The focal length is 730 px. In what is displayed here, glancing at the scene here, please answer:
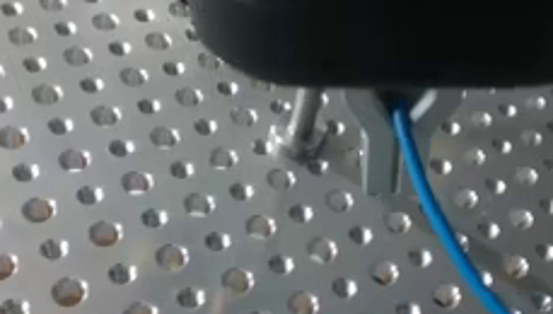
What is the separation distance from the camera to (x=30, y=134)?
0.23 metres

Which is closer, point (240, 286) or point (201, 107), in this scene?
point (240, 286)

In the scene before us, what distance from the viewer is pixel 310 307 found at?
0.21m

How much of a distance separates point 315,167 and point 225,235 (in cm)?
4.2

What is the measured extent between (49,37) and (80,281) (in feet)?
0.31

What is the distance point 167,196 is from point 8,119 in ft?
0.18

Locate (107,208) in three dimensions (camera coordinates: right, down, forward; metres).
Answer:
(-0.049, 0.015, 0.222)

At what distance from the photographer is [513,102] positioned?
27.9cm

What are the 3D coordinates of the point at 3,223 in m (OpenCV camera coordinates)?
(-0.076, 0.018, 0.214)

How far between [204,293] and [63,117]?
0.250 ft

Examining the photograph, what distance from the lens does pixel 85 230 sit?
0.710 feet

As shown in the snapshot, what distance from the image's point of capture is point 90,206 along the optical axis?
0.726 feet

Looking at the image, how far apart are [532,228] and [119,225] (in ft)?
0.44

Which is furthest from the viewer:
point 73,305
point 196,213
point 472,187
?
point 472,187

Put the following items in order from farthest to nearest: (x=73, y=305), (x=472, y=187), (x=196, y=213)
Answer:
(x=472, y=187)
(x=196, y=213)
(x=73, y=305)

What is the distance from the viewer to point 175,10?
0.28 metres

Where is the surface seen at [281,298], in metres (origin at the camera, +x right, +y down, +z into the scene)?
(0.001, 0.041, 0.212)

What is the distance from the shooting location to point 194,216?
0.738 feet

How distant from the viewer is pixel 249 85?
26.2cm

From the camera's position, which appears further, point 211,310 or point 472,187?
point 472,187

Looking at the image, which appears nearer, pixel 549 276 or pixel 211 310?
pixel 211 310

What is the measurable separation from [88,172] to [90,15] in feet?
0.23

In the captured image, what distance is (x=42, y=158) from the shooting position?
0.753 ft
